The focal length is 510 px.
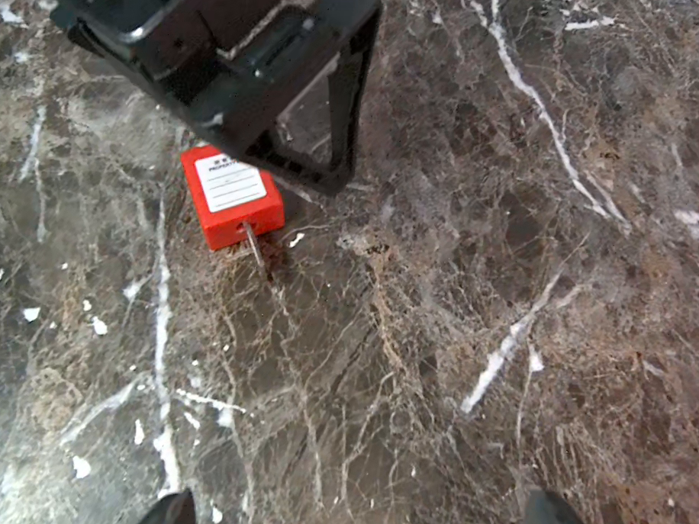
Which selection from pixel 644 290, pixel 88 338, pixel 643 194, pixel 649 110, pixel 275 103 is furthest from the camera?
pixel 649 110

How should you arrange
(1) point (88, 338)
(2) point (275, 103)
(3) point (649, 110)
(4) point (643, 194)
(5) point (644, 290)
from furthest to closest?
(3) point (649, 110), (4) point (643, 194), (5) point (644, 290), (1) point (88, 338), (2) point (275, 103)

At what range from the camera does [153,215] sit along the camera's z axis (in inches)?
10.22

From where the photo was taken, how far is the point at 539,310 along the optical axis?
252 millimetres

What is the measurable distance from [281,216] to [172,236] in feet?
0.183

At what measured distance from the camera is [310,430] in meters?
0.221

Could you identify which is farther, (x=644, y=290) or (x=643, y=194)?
(x=643, y=194)

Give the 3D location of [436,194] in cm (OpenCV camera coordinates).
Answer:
(4.7, -3.4, 27.7)

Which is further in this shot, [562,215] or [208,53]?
[562,215]

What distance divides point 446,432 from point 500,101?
188 mm

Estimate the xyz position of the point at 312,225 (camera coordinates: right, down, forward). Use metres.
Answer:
(-0.019, -0.018, 0.264)

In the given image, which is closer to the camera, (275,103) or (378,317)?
(275,103)

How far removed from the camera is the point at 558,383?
0.779ft

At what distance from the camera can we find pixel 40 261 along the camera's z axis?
9.66 inches

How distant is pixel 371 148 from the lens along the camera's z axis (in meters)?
0.288

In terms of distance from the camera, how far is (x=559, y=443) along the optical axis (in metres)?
0.226

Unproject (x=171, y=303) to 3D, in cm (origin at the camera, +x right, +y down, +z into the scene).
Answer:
(-8.2, 1.7, 24.1)

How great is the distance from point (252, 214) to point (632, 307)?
0.190 metres

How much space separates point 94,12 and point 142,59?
0.92 inches

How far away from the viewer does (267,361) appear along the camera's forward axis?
0.232m

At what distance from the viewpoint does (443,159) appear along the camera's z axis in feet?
0.945

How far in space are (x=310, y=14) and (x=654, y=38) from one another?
30.8 cm

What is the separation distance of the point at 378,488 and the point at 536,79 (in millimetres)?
246
